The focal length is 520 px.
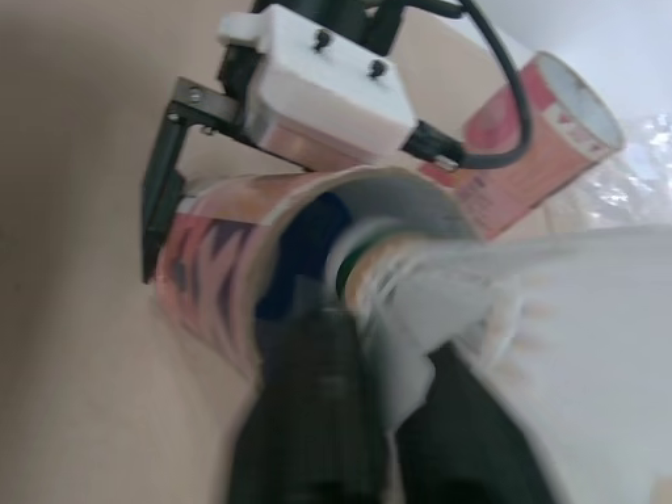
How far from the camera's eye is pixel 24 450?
17.0 cm

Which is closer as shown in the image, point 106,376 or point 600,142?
point 106,376

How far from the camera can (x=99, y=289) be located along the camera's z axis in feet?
0.714

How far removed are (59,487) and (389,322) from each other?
0.155 metres

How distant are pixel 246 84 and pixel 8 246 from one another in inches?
4.61

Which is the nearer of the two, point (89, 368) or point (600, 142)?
point (89, 368)

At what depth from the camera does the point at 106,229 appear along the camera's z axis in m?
0.235

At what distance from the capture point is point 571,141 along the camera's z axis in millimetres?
263

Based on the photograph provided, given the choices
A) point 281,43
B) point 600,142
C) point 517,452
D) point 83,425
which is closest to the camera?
point 517,452

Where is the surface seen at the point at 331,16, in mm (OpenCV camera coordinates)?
(-2, -85, 189)

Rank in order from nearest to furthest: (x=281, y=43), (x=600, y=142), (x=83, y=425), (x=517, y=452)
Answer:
(x=517, y=452)
(x=281, y=43)
(x=83, y=425)
(x=600, y=142)

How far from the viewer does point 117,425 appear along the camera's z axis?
19.3 centimetres

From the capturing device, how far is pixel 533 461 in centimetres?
6.1

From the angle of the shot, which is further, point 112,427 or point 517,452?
point 112,427

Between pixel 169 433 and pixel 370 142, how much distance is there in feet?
0.466

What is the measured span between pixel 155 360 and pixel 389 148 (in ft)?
0.453

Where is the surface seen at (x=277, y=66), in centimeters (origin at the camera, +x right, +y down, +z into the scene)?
(-1.5, -4.8, 13.4)

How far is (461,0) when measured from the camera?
0.256m

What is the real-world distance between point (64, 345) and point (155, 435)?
0.165 ft

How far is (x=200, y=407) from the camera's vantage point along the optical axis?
0.217m

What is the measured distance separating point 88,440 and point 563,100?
0.876ft

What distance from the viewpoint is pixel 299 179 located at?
13.3 centimetres

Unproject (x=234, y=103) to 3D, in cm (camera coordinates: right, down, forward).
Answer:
(-3.8, -5.6, 19.5)
